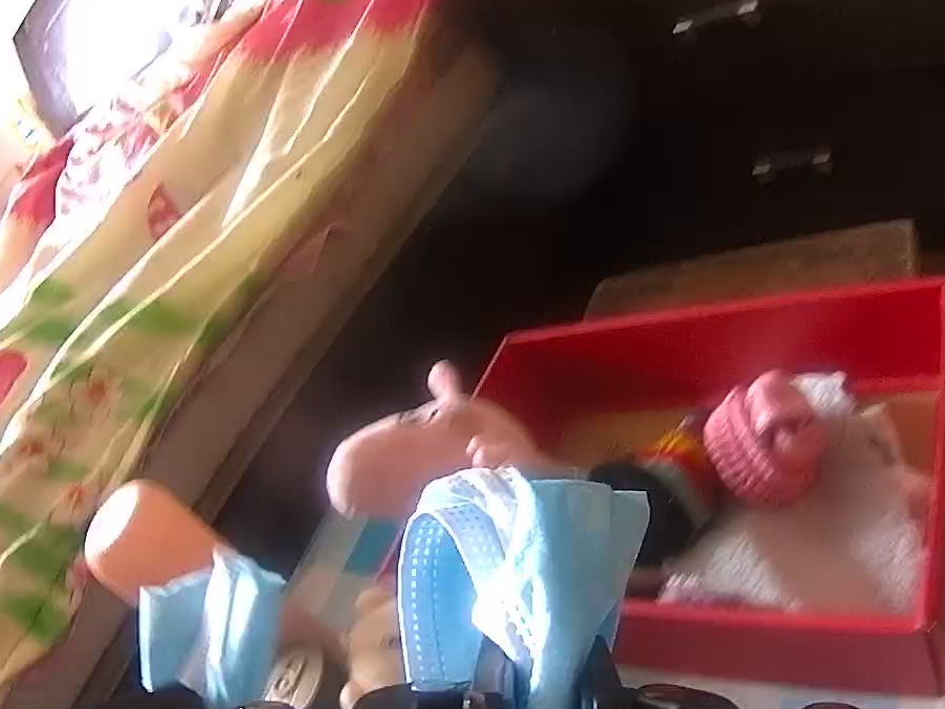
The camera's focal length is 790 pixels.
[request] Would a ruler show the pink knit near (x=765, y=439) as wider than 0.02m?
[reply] yes
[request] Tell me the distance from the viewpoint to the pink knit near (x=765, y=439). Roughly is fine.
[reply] approx. 0.33m
